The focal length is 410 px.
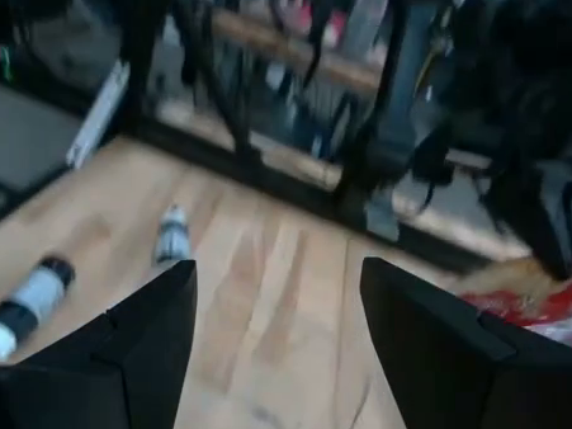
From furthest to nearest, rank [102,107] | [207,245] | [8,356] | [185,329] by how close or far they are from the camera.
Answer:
[102,107]
[207,245]
[8,356]
[185,329]

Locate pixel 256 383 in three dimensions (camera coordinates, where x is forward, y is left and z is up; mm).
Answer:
(368, 27, -151)

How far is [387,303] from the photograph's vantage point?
0.09 metres

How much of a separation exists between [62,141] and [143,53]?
165 millimetres

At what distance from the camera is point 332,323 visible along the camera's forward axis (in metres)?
0.47

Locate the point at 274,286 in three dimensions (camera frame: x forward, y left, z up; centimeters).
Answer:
(47.7, 1.4, -8.2)

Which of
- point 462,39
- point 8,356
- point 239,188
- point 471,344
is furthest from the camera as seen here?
point 239,188

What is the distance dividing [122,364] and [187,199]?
0.50 metres

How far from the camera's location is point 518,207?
0.31 m

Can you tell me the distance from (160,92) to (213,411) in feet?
1.53

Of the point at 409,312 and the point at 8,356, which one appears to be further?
the point at 8,356

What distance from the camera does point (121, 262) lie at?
417mm

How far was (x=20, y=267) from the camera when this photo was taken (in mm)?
364

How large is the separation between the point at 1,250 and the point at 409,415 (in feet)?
1.34

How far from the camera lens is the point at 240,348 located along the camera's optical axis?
1.285ft

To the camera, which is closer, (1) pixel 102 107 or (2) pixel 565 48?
(2) pixel 565 48

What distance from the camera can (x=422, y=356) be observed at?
0.260 feet

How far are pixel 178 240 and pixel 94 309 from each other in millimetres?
106

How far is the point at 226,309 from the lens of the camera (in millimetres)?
423

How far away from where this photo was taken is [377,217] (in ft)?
2.11

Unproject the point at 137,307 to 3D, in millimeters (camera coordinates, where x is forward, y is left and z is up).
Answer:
(74, 28, -17)

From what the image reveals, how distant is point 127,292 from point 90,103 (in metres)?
0.36

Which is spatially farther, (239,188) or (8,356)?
(239,188)
